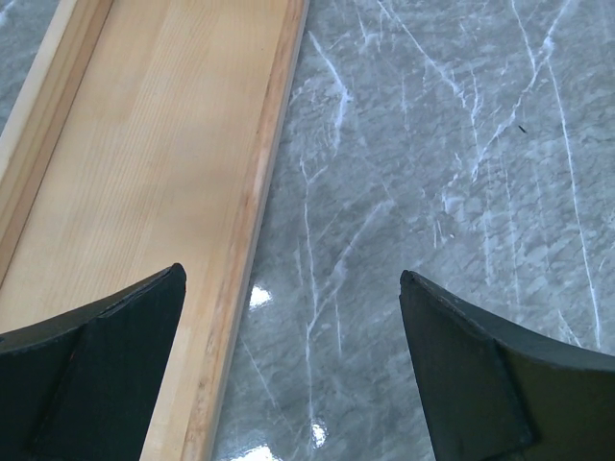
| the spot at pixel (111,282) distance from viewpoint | 34.8 centimetres. |
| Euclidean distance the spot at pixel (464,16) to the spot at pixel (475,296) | 34.1 centimetres. |
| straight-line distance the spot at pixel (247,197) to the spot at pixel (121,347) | 23.5 centimetres. |
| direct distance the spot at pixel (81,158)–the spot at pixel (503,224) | 43.8 centimetres. |
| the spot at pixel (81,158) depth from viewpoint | 37.8 centimetres. |
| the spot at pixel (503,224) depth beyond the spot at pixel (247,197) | 6.1 centimetres. |
